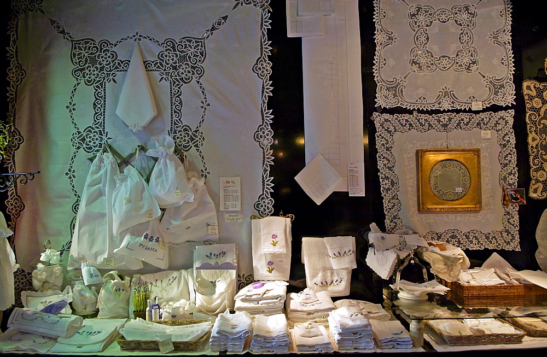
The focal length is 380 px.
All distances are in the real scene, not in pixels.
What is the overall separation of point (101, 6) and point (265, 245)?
2.46 m

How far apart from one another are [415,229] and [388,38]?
5.32 ft

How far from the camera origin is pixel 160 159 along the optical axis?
2.97 m

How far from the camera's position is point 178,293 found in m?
2.98

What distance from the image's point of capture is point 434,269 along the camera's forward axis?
2.81m

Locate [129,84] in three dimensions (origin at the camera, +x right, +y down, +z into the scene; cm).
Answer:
(-117, -77, 306)

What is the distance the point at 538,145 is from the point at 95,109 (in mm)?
3724

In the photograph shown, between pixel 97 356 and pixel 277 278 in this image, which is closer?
pixel 97 356

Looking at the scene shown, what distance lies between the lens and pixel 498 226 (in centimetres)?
311

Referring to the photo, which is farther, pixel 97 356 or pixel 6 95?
pixel 6 95

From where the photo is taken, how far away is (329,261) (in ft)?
9.93

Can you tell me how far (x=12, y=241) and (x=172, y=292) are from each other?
4.65ft

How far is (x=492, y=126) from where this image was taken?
10.3 ft

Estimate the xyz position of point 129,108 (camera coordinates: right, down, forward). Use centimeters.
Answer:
(-116, -57, 305)

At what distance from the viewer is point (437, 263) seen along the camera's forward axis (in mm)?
2807

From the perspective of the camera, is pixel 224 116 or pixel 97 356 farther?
pixel 224 116

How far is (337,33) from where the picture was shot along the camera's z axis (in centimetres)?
319

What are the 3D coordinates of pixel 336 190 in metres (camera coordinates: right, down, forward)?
(0.52, 0.10, 3.12)

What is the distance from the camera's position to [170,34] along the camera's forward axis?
3.17 metres

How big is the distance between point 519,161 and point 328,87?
5.67ft

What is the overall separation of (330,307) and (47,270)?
7.21ft
